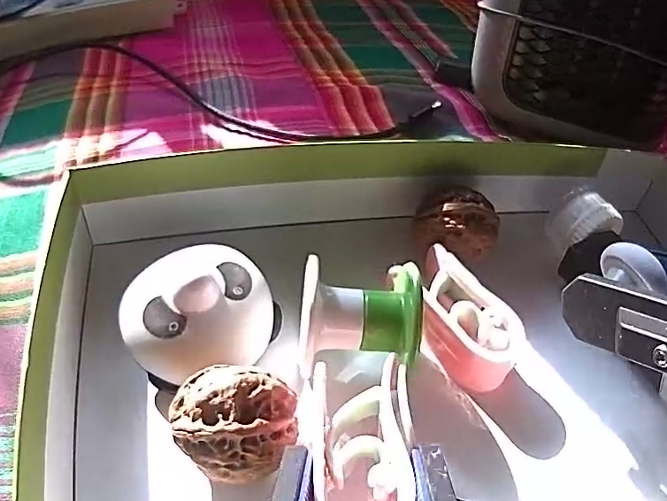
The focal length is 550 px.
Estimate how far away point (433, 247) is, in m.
0.17
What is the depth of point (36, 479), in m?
0.10
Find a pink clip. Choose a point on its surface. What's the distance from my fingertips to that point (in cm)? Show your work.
Where the fingertips would meet: at (357, 464), depth ≈ 13.1 cm
Pink clip: at (475, 337), depth ≈ 15.7 cm
Forward = object depth - fingertip depth = 15.7 - 13.1 = 2.6 cm
Right of the fingertips ≈ 3.4 cm
Down from the fingertips ≈ -3.0 cm
Straight-line distance = sqrt(forward^2 + right^2 + down^2) = sqrt(2.6^2 + 3.4^2 + (-3.0)^2) = 5.2 cm
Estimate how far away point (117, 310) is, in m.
0.16
